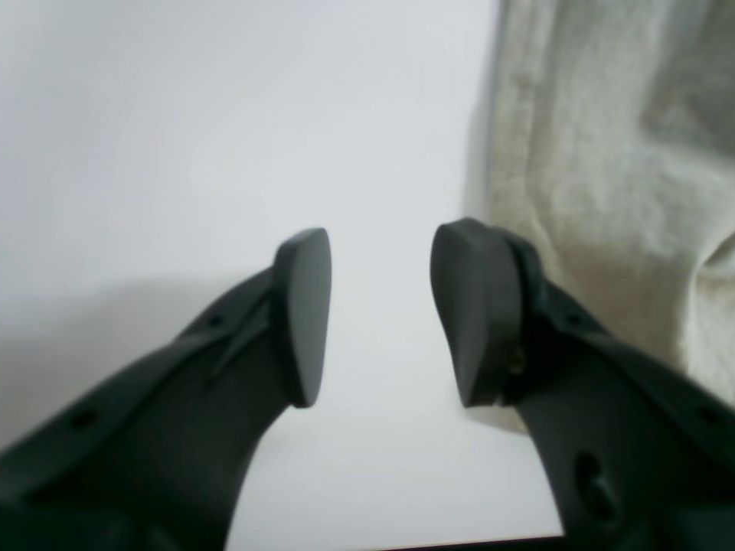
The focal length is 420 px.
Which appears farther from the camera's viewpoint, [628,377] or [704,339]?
[704,339]

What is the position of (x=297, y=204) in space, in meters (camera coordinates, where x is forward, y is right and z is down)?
(0.200, -0.032, -0.033)

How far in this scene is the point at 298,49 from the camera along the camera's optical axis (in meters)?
0.194

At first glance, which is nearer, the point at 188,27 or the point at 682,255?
the point at 682,255

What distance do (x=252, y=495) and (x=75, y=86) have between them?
23.3 cm

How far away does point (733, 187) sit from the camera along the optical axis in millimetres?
143

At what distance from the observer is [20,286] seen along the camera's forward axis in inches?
9.80

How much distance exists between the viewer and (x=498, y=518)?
7.17 inches

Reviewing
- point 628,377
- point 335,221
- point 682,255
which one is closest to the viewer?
point 628,377

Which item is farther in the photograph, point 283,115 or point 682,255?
point 283,115

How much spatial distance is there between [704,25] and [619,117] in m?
0.041

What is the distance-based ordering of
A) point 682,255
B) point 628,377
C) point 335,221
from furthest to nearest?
1. point 335,221
2. point 682,255
3. point 628,377

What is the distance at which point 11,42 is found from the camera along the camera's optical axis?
0.239 metres

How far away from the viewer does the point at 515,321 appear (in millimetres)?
80

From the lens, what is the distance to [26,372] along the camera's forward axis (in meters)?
0.251

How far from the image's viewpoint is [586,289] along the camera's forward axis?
6.21 inches

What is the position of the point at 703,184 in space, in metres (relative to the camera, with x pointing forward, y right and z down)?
(0.145, 0.126, -0.034)

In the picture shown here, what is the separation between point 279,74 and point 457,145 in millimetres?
90

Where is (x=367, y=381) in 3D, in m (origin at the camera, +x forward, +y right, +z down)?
(0.196, 0.001, 0.050)

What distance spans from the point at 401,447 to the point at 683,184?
6.34 inches

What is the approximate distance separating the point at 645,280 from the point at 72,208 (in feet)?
0.918

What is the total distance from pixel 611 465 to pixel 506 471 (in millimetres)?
129

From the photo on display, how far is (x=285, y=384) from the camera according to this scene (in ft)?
0.322
